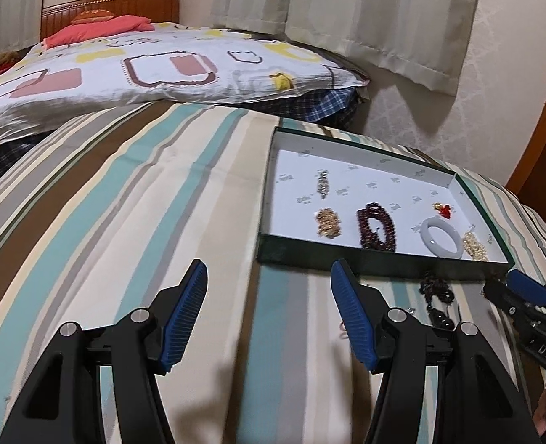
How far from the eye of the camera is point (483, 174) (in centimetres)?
73.5

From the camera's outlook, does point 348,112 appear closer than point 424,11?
No

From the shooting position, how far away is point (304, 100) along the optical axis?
832mm

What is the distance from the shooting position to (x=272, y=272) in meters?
0.217

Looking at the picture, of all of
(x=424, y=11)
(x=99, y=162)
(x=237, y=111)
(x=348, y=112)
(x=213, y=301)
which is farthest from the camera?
(x=348, y=112)

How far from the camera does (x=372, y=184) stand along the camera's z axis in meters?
0.346

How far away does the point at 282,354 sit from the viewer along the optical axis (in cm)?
16.6

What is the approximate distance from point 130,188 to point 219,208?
0.347 ft

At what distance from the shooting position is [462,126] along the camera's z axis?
732mm

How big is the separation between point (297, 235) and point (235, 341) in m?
0.121

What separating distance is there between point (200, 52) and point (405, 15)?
30.09 inches

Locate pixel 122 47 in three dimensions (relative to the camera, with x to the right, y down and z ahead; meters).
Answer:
(-0.580, -0.654, 0.699)

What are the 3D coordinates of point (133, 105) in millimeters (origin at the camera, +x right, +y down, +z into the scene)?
(-290, -236, 442)

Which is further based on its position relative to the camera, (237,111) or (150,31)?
(150,31)

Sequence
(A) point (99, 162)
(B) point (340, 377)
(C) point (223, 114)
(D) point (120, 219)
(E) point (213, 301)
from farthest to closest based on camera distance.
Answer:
1. (C) point (223, 114)
2. (A) point (99, 162)
3. (D) point (120, 219)
4. (E) point (213, 301)
5. (B) point (340, 377)

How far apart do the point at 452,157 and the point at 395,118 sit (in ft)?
0.965

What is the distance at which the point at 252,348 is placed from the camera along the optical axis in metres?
0.166

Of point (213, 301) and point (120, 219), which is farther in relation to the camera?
point (120, 219)

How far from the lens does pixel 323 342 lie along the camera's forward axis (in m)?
0.177

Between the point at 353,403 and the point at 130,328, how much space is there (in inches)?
6.20

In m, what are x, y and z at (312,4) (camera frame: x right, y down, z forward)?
(0.187, -0.977, 0.863)

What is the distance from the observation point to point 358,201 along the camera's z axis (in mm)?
310

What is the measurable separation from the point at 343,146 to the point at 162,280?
0.303 meters
